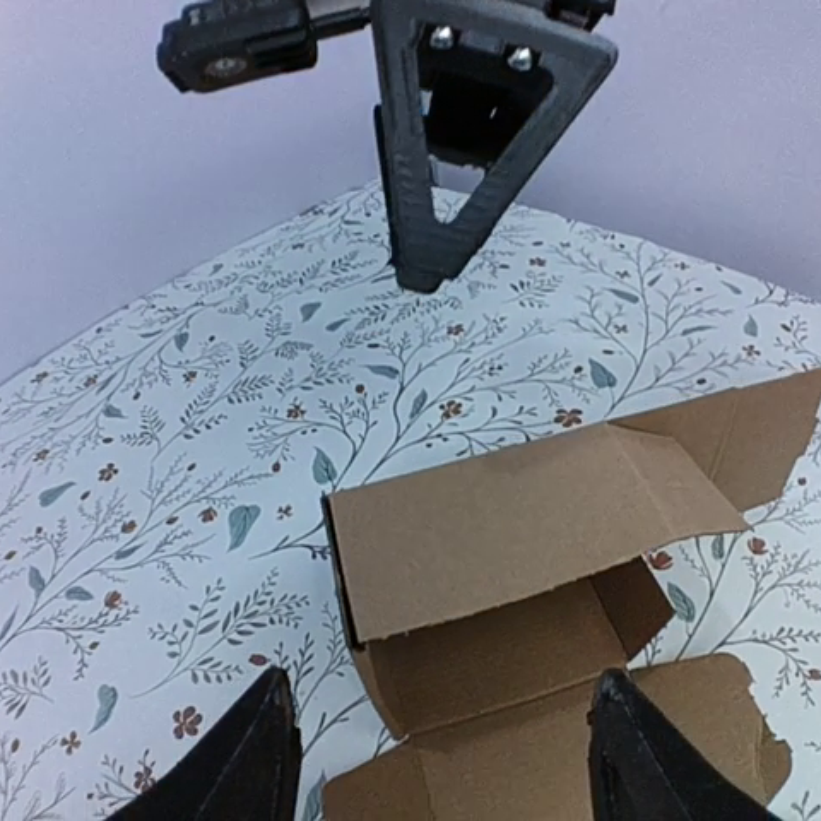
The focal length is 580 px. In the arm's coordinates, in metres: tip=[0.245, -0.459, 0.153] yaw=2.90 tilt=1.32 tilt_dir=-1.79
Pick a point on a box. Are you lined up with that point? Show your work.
Box: pixel (515, 548)
Going straight down, the gripper lands: below the picture
Error right in the picture ≈ 0.019 m
Error up in the picture ≈ 0.070 m
Picture right, in the arm's axes = (cos(yaw), sin(yaw)) = (cos(2.90), sin(2.90)) = (-0.971, 0.239)
Picture up, in the arm's axes = (-sin(yaw), cos(yaw)) = (-0.239, -0.971)
Move = error right × picture right + error up × picture up = 0.019 × (-0.971, 0.239) + 0.070 × (-0.239, -0.971) = (-0.035, -0.063) m
Target = tip + move = (0.245, -0.459) + (-0.035, -0.063) = (0.210, -0.522) m
Length of the move = √((-0.035)² + (-0.063)²) = 0.072 m
Lined up (within 0.02 m)? 0.072 ≥ 0.02, so no
